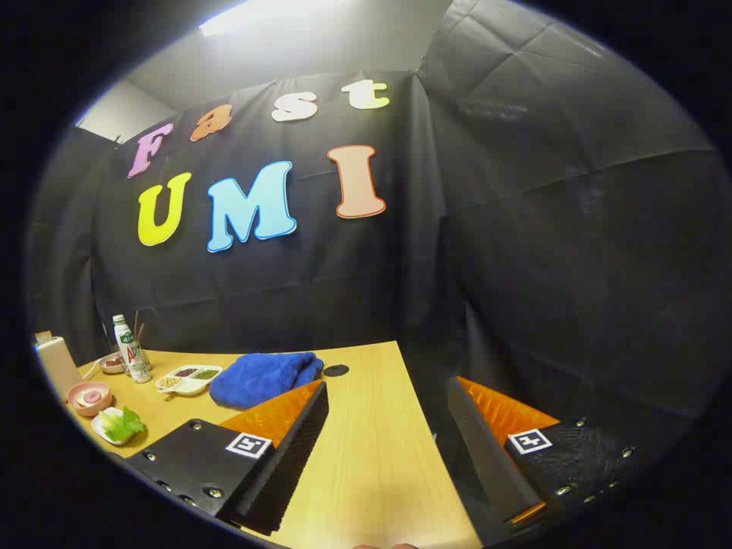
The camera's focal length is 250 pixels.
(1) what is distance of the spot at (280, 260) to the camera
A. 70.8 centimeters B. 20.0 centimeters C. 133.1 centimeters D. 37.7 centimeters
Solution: A.
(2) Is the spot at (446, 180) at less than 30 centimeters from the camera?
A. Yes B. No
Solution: B.
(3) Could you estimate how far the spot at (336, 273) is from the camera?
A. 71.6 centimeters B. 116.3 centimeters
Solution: A.
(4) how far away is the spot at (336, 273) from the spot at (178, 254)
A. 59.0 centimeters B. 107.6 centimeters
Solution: A.
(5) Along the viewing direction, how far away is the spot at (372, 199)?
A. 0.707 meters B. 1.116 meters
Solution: A.
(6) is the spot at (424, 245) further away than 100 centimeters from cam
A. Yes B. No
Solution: B.
